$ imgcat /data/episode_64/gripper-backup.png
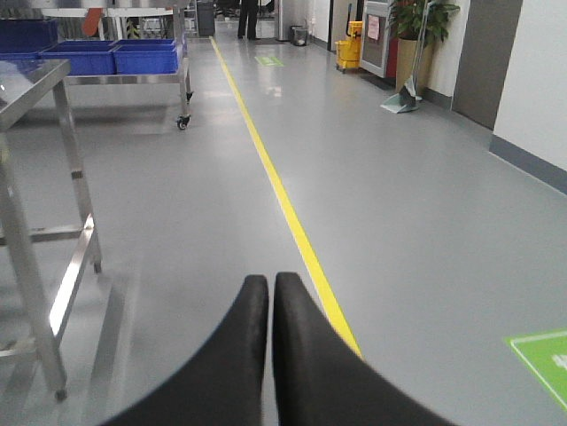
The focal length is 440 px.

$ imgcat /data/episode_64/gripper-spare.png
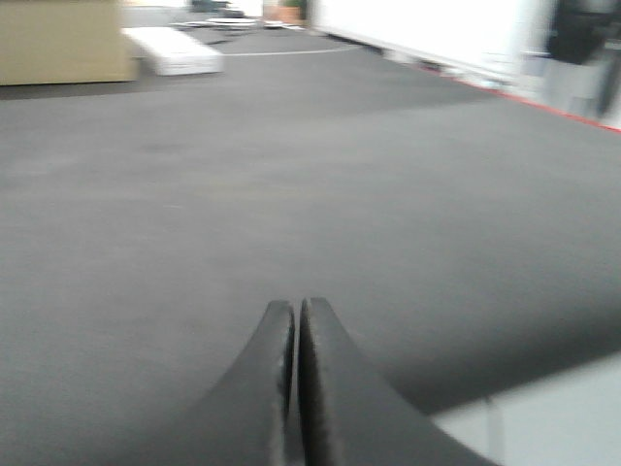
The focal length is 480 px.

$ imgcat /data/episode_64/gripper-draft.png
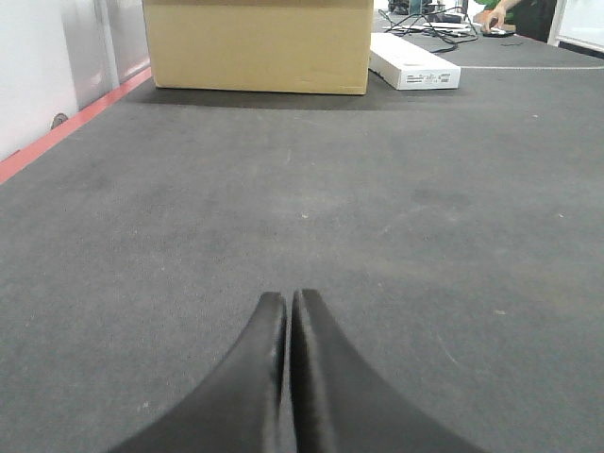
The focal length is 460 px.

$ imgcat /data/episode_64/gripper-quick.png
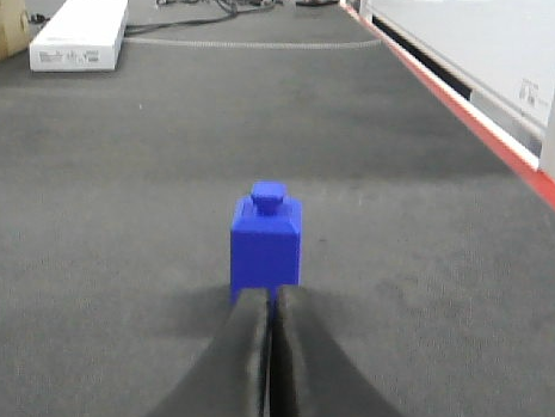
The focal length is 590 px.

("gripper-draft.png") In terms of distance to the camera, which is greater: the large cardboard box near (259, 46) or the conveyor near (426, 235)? large cardboard box
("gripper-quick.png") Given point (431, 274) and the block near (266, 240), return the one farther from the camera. point (431, 274)
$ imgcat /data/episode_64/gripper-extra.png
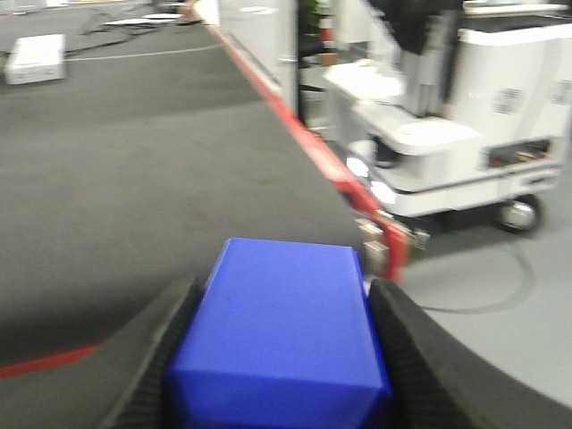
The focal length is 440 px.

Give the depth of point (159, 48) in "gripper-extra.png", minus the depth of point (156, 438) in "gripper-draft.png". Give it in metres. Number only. 1.66
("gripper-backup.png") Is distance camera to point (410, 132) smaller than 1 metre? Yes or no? No.
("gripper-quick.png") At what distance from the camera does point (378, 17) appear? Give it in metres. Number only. 1.58
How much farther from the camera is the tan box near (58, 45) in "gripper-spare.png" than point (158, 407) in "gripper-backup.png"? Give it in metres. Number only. 0.99
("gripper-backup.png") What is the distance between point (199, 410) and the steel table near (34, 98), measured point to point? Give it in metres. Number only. 1.16
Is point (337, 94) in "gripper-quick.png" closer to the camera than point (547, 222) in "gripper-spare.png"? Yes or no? No.
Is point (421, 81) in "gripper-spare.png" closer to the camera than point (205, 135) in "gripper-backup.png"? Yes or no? Yes.
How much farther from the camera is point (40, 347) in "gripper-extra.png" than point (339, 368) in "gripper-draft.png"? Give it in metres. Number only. 0.41
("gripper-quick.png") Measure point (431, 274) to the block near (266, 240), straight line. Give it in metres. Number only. 0.17
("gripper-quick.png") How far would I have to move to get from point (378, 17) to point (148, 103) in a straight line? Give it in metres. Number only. 0.92
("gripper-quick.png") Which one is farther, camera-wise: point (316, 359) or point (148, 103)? point (148, 103)
